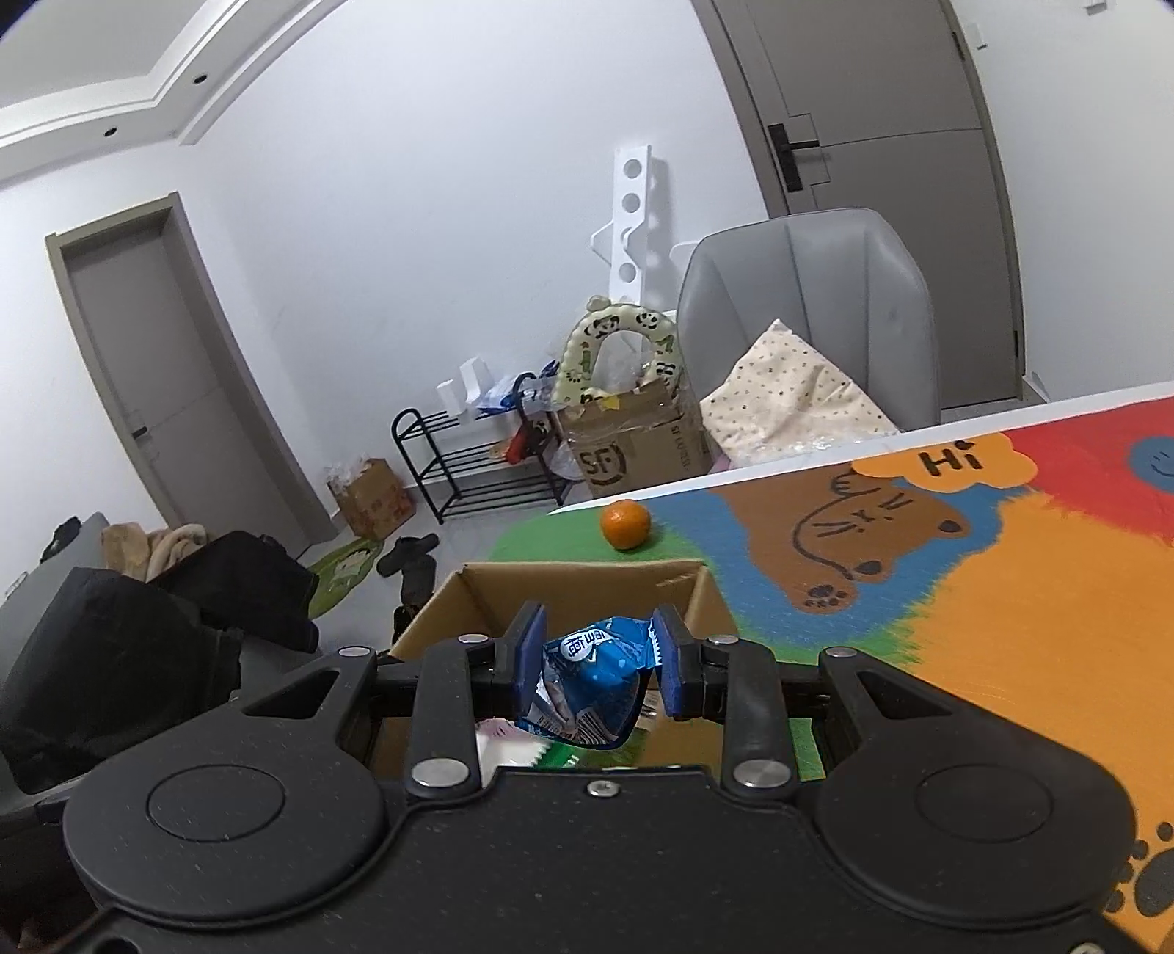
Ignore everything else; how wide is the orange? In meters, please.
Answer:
0.041
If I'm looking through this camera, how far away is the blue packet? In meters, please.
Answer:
0.126
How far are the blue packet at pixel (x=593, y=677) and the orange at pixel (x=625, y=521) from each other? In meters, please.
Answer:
0.325
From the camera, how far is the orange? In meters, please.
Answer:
0.450
